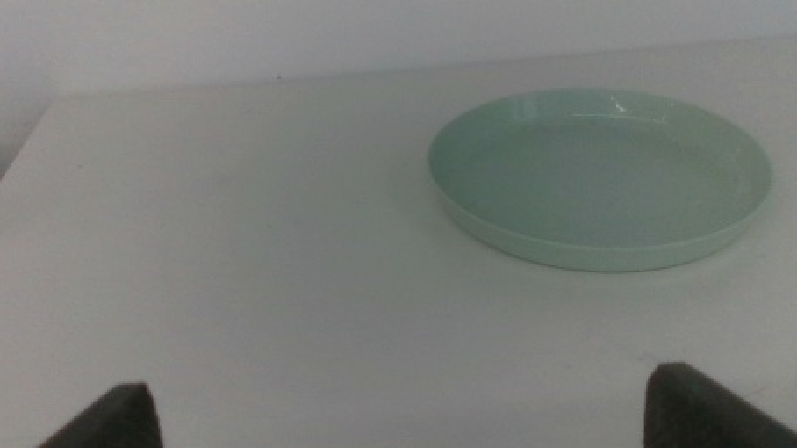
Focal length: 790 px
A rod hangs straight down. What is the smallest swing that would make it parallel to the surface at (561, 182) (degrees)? 90 deg
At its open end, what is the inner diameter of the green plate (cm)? 18.2 cm
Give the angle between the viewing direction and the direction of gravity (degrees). 58 deg
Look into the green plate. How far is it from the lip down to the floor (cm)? 1.5 cm
